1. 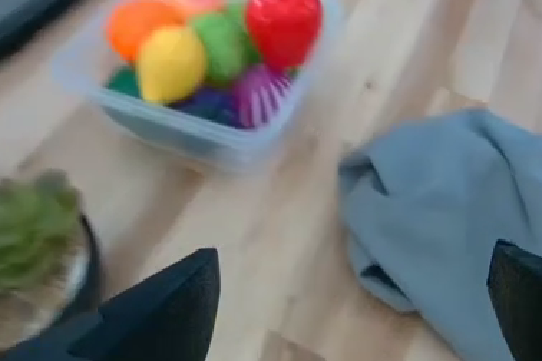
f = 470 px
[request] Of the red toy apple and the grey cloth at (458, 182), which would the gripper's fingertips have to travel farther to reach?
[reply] the red toy apple
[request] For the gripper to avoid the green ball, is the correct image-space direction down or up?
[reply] down
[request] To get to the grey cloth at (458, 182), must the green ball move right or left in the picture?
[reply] right
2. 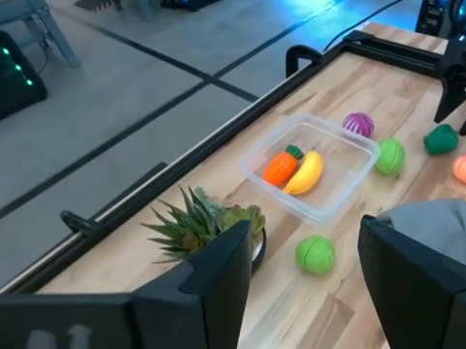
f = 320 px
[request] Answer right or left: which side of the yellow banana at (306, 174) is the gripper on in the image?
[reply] left
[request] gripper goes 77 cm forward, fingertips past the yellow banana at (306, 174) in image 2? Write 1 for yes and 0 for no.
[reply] 1
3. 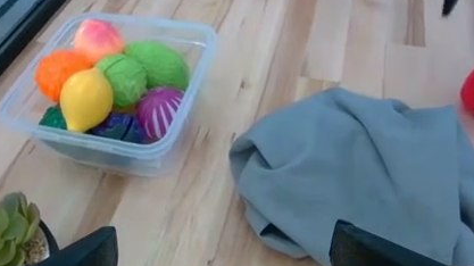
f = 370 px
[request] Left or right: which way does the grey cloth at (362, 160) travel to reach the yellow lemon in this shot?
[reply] left
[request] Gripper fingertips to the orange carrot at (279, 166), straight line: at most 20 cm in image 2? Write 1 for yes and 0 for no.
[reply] 0
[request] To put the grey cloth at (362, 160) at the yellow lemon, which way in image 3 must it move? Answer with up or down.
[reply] up
